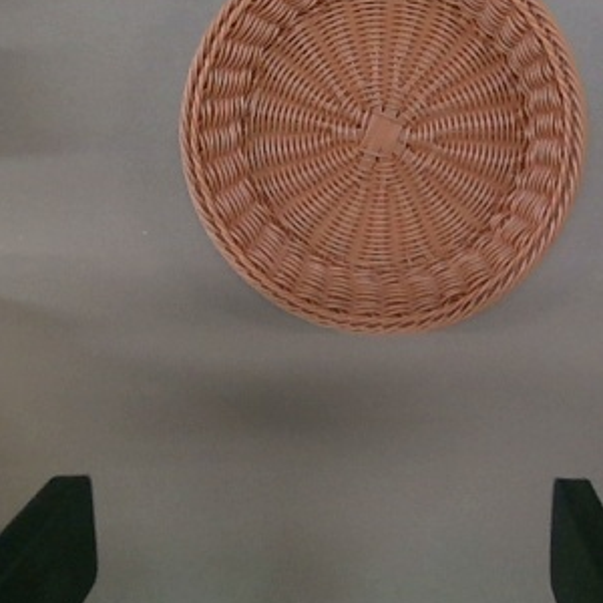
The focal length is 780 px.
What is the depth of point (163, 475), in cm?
67.5
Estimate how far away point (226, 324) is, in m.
0.650
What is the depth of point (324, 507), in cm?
67.7
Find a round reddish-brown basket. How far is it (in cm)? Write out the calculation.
Location: (384, 123)
Edge pixels: (181, 128), (583, 128)
Apparent size = 583 - 181 = 402 px
Physical size ≈ 29.0 cm
Distance = focal length · physical size / apparent size = 780 · 29.0 / 402 = 56.3 cm
